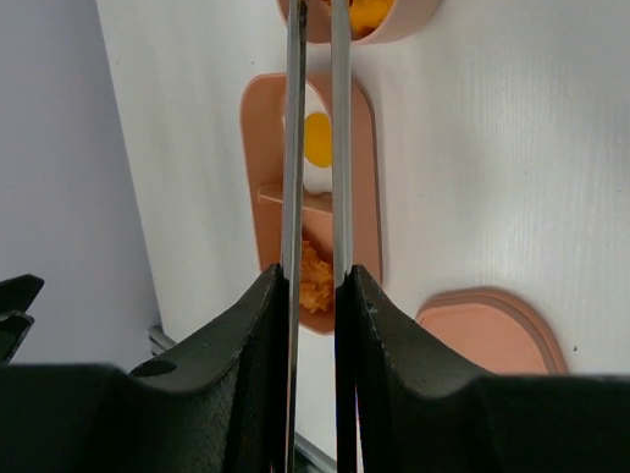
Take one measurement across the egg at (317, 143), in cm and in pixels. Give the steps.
Real size ~ 7.6 cm
Opposite edges: (317, 92), (317, 194)
Apparent size = 194 - 92 = 102 px
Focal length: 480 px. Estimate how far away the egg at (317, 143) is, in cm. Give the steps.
Depth = focal length * real size / apparent size = 480 * 7.6 / 102 = 35.8 cm
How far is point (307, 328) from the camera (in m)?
0.094
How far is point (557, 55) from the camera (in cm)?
22.5
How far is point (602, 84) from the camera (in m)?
0.214
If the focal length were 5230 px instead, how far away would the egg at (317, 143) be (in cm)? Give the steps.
Depth = focal length * real size / apparent size = 5230 * 7.6 / 102 = 389.7 cm
